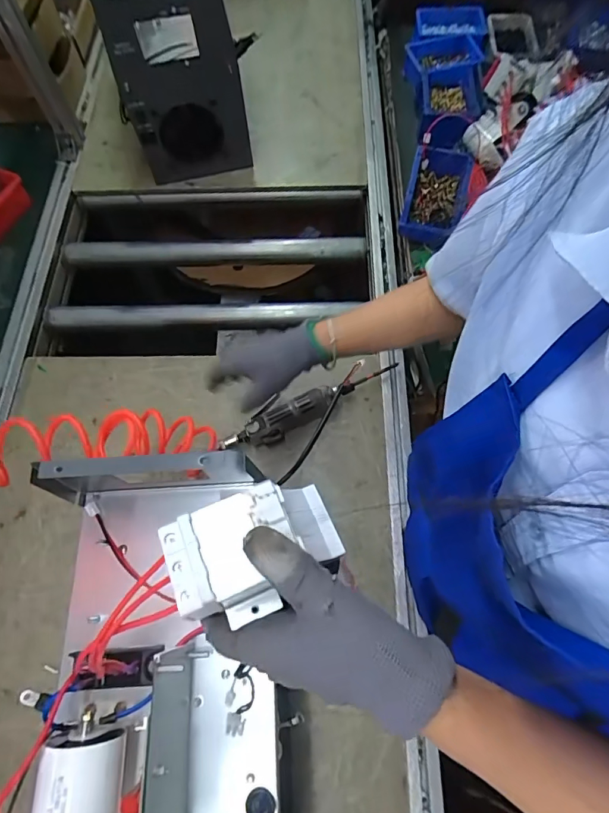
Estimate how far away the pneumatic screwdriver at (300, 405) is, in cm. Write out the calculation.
Edges: (219, 449), (397, 363)
Actual size across the view ≈ 30.6 cm
Apparent size = √((397 - 219)² + (449 - 363)²) = 198 px
Focal length ≈ 440 px
Depth = focal length × actual size / apparent size = 440 × 30.6 / 198 = 68.0 cm
